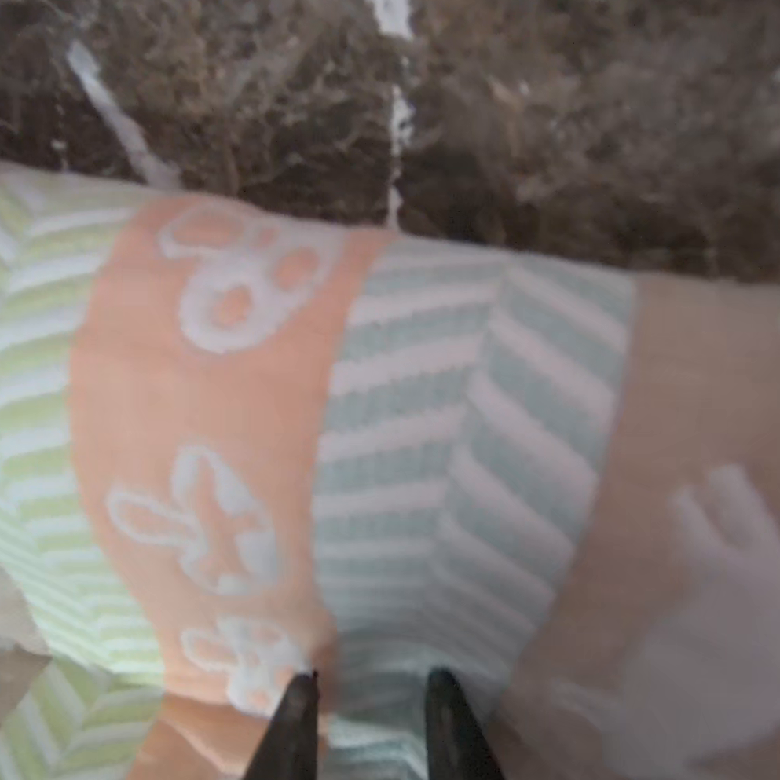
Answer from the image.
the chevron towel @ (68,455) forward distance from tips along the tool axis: 0.005 metres
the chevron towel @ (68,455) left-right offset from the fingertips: 0.043 metres left
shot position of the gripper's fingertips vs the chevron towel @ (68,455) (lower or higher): lower
